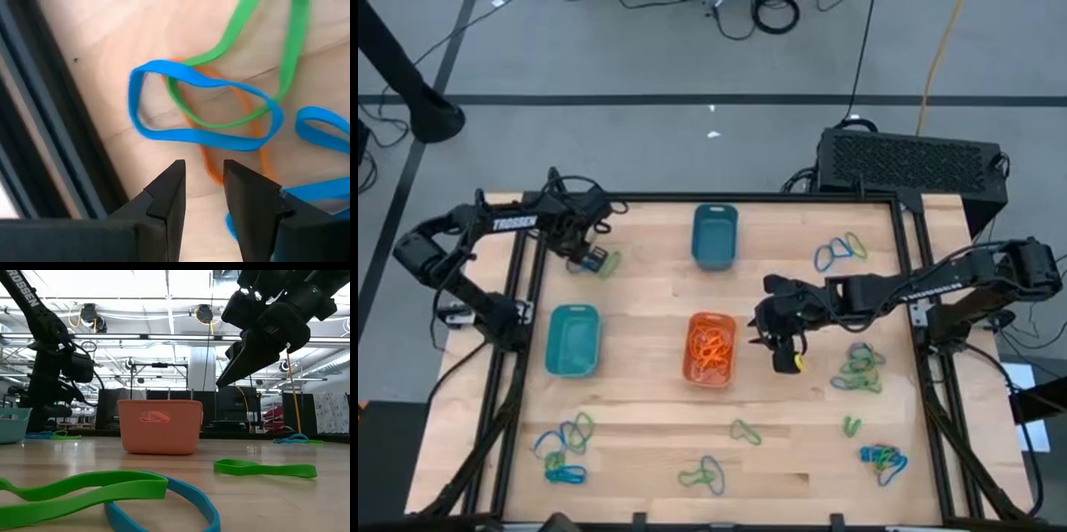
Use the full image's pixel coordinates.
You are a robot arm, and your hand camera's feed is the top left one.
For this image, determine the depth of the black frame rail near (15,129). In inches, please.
5.8 inches.
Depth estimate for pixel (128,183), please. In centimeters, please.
13.5 centimeters.
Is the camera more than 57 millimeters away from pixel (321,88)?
Yes.
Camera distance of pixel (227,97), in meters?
0.101 meters.
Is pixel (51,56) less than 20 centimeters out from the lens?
Yes.
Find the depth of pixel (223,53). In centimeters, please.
9.7 centimeters.
